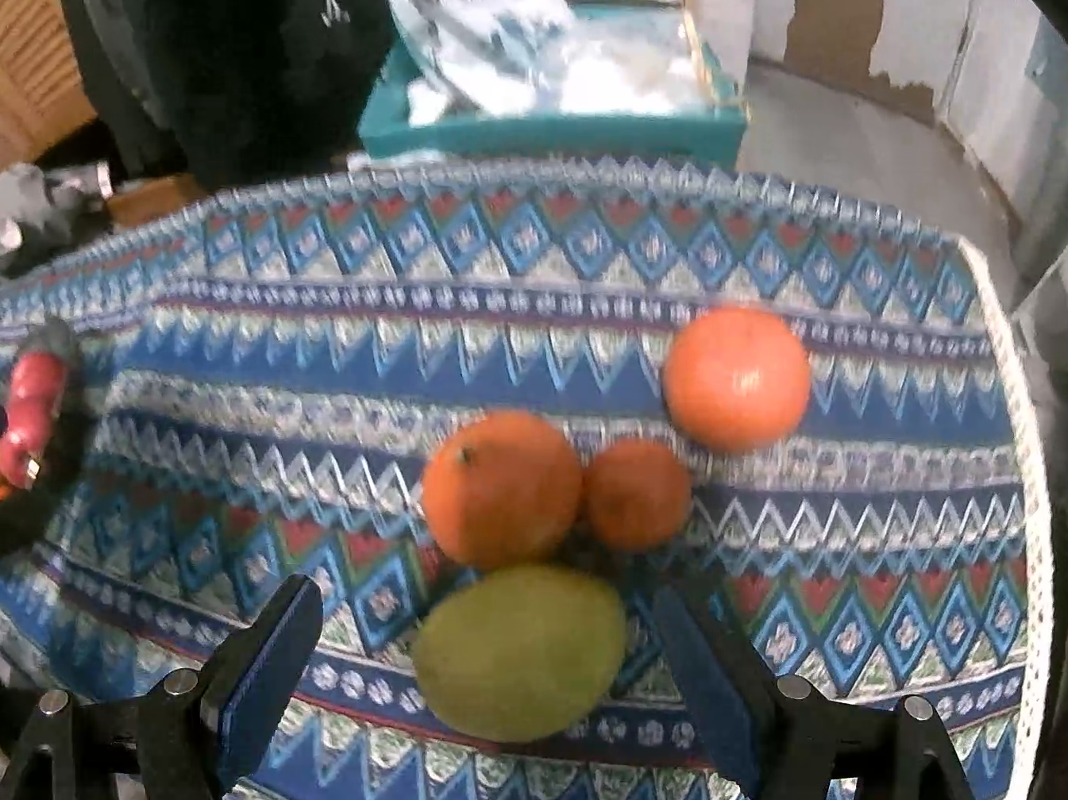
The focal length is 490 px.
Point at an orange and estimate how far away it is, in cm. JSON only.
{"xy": [503, 482], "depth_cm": 17.2}
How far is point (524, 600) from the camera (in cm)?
15.2
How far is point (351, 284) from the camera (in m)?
0.28
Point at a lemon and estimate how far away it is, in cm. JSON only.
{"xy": [526, 650], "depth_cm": 14.0}
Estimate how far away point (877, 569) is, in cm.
17.4
